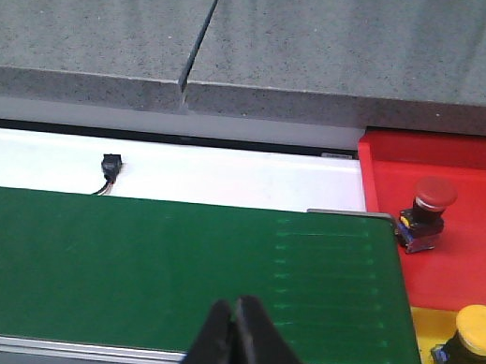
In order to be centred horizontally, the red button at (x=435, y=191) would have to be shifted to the left.
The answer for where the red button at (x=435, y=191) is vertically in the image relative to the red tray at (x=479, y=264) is up.
